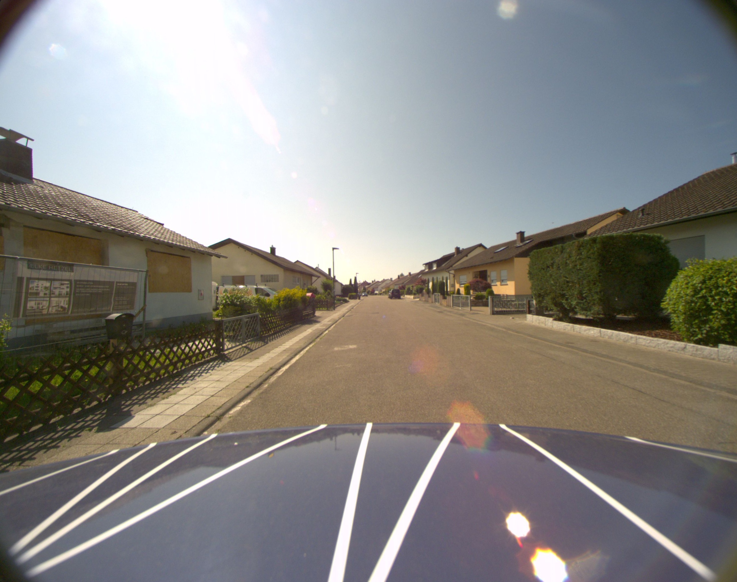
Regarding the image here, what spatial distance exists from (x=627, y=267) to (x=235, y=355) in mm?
11141

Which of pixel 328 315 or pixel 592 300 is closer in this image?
pixel 592 300

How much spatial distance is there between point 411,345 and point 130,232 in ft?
34.2

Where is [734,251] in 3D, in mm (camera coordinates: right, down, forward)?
(11999, -1408, 8529)

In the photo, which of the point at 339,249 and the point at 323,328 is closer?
the point at 323,328

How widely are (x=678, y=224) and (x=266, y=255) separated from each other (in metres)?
27.9

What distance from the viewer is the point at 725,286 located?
5.24 meters

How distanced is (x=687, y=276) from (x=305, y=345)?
9.85 metres

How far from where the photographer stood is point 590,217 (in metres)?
21.2

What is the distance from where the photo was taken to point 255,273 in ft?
80.6

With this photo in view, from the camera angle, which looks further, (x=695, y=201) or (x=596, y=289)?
(x=695, y=201)

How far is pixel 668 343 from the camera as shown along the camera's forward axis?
6000mm

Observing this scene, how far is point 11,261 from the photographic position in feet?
19.9

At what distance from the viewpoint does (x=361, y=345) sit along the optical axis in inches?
310

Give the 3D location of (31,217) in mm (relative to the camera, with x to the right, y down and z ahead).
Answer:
(-7656, -1725, 5854)

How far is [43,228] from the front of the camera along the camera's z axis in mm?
6634

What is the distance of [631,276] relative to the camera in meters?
7.32

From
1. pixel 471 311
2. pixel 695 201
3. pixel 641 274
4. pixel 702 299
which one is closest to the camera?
pixel 702 299

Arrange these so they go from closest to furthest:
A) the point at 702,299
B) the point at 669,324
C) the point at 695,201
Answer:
the point at 702,299, the point at 669,324, the point at 695,201

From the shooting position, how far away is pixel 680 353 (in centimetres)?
549

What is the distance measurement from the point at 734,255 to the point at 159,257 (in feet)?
67.0

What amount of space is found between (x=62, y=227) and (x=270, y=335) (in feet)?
19.0

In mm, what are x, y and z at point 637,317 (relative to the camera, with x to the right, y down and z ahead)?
(7780, 695, 7534)
